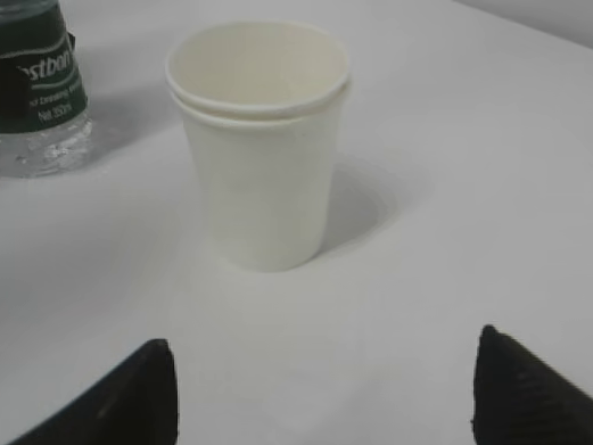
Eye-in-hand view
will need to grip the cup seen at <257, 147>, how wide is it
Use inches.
about 2 in

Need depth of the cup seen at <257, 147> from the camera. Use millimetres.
about 200 mm

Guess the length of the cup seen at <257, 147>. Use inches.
about 4 in

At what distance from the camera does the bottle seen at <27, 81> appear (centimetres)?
about 27 cm

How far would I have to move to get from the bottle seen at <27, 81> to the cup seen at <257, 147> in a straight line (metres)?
about 0.14 m

